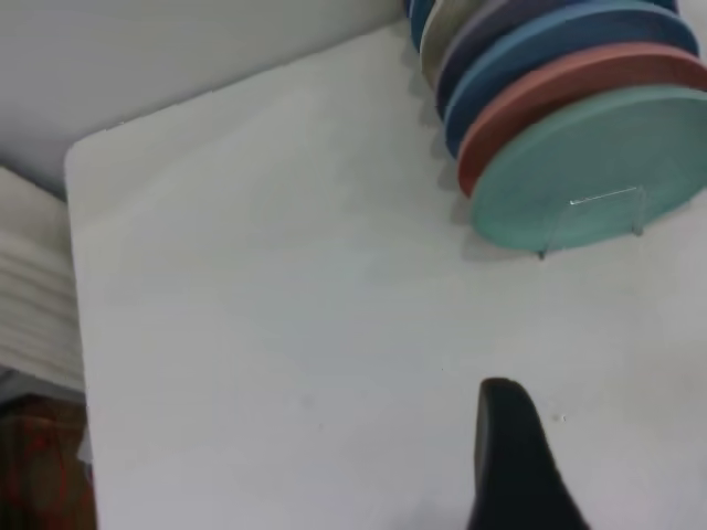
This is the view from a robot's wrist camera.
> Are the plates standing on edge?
Yes, the plates are standing on edge in a row.
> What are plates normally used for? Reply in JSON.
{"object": "plates", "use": "serving and eating food"}
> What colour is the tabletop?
White
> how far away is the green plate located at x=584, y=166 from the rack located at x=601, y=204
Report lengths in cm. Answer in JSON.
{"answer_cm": 6}
